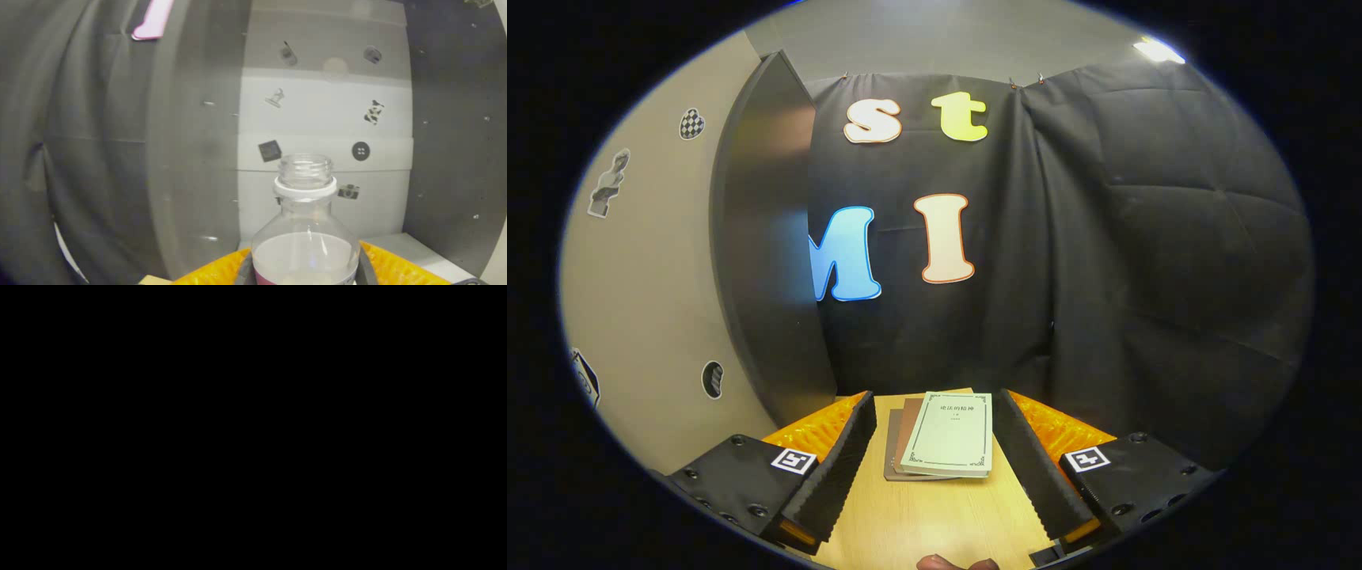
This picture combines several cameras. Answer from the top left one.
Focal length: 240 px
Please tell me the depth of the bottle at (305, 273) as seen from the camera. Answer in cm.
About 9.5 cm.
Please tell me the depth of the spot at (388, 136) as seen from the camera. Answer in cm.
About 42.5 cm.
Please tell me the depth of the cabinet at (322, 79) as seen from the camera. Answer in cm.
About 43.8 cm.
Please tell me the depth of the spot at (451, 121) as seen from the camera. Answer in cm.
About 28.9 cm.
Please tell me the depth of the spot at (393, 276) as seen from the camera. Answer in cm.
About 8.6 cm.
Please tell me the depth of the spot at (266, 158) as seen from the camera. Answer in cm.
About 45.4 cm.
